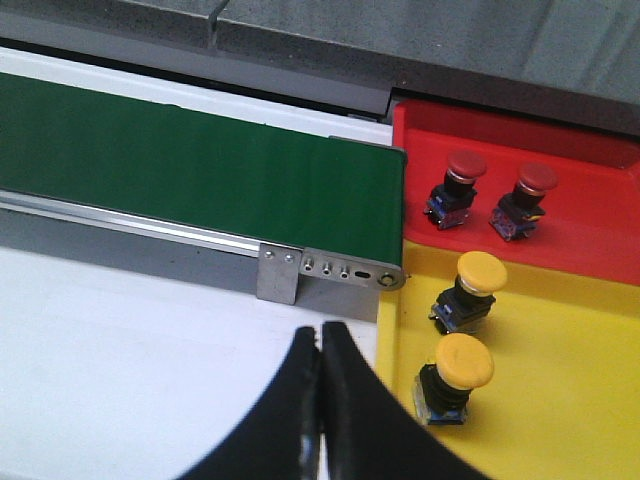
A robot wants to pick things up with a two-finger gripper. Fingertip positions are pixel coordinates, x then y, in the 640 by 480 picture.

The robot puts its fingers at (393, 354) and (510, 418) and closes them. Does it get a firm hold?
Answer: Yes

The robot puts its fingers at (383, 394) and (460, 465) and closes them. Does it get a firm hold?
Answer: No

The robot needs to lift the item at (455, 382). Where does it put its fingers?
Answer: [[414, 353], [491, 408]]

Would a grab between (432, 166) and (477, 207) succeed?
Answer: Yes

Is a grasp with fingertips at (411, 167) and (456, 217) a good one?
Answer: No

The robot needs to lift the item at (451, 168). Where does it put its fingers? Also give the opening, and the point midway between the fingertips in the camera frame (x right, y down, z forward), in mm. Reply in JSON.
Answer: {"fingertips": [[434, 162], [481, 210]], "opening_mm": 76, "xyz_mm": [138, -43, 486]}

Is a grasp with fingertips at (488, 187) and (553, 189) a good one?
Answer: Yes

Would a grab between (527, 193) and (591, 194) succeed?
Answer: No

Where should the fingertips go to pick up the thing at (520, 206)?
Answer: [[497, 184], [555, 211]]

